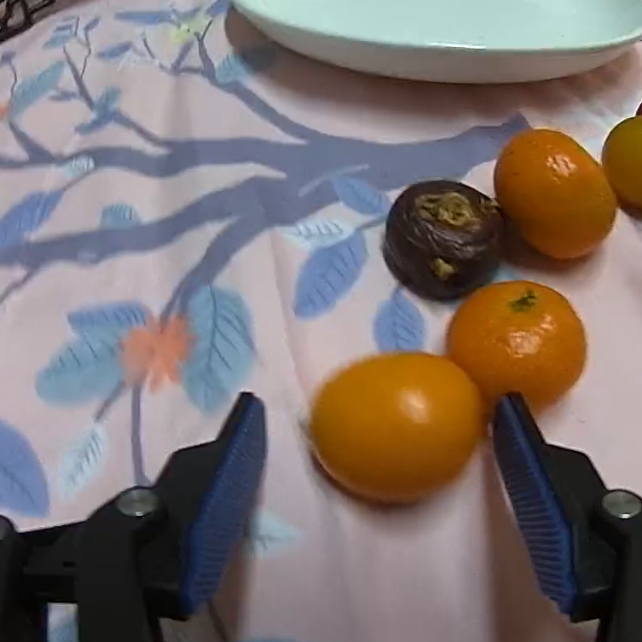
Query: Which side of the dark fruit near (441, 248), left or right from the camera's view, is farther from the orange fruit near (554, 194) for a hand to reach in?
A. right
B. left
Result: B
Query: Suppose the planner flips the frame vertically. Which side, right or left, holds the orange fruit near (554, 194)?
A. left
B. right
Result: B
